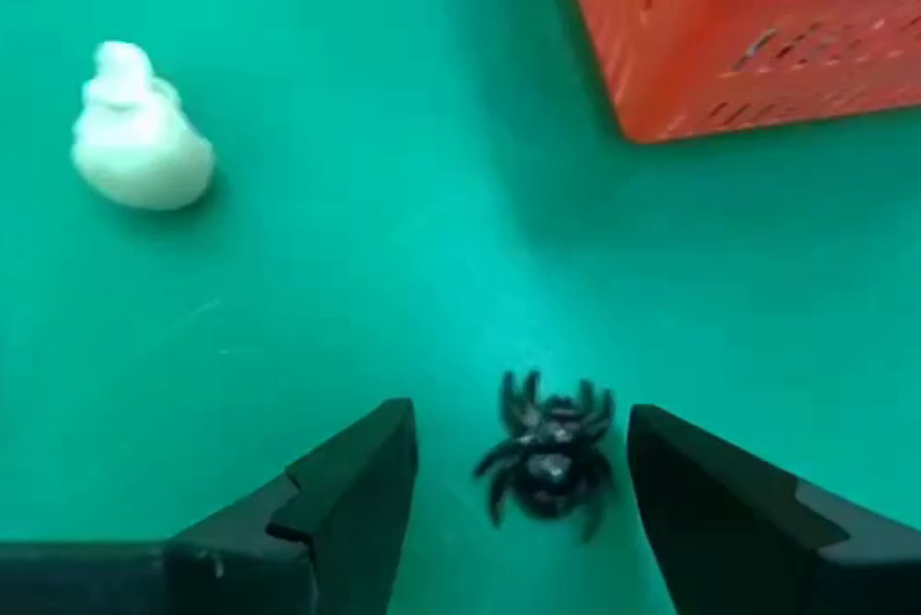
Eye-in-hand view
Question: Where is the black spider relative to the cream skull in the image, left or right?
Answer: Right.

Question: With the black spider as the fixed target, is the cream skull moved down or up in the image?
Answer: Down.

